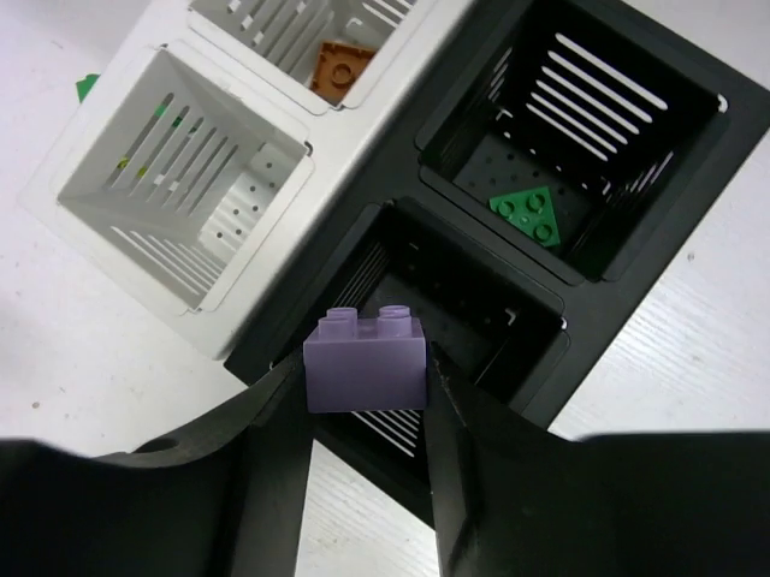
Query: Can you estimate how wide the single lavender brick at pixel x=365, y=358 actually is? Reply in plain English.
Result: The real-world width of the single lavender brick at pixel x=365, y=358 is close to 32 mm.
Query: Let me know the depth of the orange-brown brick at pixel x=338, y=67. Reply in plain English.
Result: Relative to the camera, the orange-brown brick at pixel x=338, y=67 sits at a depth of 272 mm.
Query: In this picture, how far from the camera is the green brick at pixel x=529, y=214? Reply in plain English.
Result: From the lens, the green brick at pixel x=529, y=214 is about 249 mm away.
